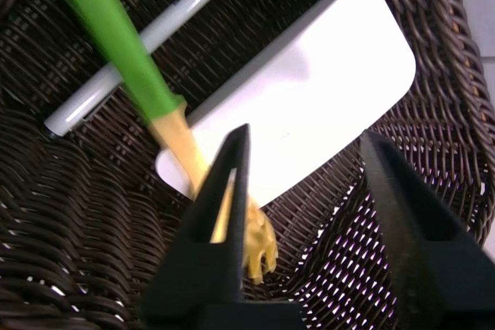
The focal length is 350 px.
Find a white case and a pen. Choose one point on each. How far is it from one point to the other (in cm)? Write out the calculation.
White case: at (310, 86), depth ≈ 15.1 cm
Pen: at (92, 92), depth ≈ 15.3 cm
Offset in the image plane ≈ 9.7 cm
Depth offset = 15.3 - 15.1 = 0.2 cm
Straight-line distance = √(offset in the image plane² + depth offset²) = √(9.7² + 0.2²) = 9.7 cm
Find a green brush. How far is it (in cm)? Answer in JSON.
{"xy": [113, 38], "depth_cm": 13.8}
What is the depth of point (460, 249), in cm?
8.3
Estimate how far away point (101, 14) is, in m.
0.13
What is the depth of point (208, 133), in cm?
15.2
